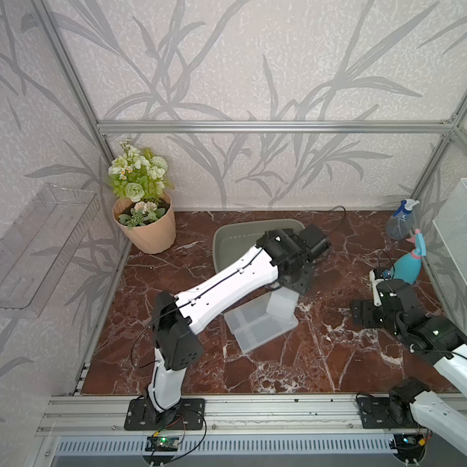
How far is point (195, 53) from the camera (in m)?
0.815
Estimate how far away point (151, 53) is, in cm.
81.0
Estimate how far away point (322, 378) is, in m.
0.813
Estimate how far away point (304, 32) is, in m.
0.777
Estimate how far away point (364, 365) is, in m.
0.836
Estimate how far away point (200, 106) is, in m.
0.929
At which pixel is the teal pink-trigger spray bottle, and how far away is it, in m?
(411, 264), 0.933 m
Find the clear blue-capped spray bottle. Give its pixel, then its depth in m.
(398, 227), 1.164 m
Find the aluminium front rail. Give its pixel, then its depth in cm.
(227, 417), 75.7 cm
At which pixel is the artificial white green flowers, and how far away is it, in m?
(137, 178), 0.924 m
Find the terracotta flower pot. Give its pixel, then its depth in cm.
(153, 237), 97.9 cm
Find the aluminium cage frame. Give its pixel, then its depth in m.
(58, 414), 0.763 m
